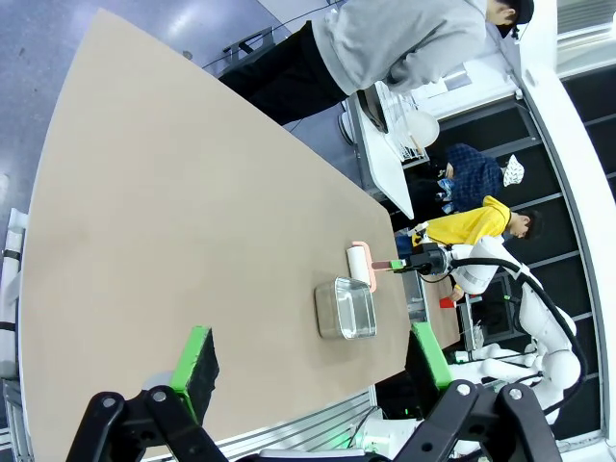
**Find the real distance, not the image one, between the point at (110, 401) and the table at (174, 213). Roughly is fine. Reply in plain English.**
Roughly 37 cm in a straight line.

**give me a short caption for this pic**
robot arms at a table in a busy lab

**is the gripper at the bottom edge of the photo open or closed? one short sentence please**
the gripper is open.

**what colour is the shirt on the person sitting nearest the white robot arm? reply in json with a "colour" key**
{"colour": "yellow"}

